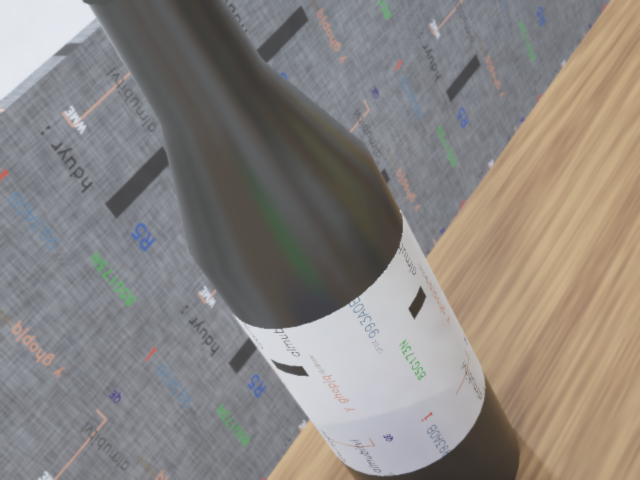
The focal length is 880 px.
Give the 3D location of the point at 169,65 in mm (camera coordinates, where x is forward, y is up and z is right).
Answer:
(212, 42, -36)

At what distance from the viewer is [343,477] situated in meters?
0.350

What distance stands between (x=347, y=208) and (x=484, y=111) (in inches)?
27.43

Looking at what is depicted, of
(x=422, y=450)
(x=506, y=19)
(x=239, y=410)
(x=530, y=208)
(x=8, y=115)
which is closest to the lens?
(x=422, y=450)

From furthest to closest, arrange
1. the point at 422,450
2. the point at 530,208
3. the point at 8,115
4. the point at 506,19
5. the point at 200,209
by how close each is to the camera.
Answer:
the point at 506,19 → the point at 8,115 → the point at 530,208 → the point at 422,450 → the point at 200,209

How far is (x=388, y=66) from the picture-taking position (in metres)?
0.786

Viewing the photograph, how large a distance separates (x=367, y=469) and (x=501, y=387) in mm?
81

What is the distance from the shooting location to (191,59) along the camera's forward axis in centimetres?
21.2

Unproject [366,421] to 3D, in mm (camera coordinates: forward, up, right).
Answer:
(272, -56, 14)

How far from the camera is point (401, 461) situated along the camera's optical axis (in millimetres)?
284

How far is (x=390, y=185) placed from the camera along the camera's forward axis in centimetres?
80.9

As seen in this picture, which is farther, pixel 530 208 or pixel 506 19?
pixel 506 19

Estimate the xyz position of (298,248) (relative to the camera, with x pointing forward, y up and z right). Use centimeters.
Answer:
(23.0, -0.2, -0.6)

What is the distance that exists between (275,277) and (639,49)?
321 millimetres

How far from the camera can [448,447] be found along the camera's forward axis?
0.285 m

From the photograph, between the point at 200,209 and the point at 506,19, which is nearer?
the point at 200,209

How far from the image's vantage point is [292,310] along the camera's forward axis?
242 mm

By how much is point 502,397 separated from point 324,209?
0.151 metres

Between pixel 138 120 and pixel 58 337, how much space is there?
0.157 metres

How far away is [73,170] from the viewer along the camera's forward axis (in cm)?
57.7

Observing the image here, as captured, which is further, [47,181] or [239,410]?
[239,410]

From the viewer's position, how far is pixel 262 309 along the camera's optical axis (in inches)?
9.64

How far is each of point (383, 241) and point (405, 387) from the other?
0.049 metres
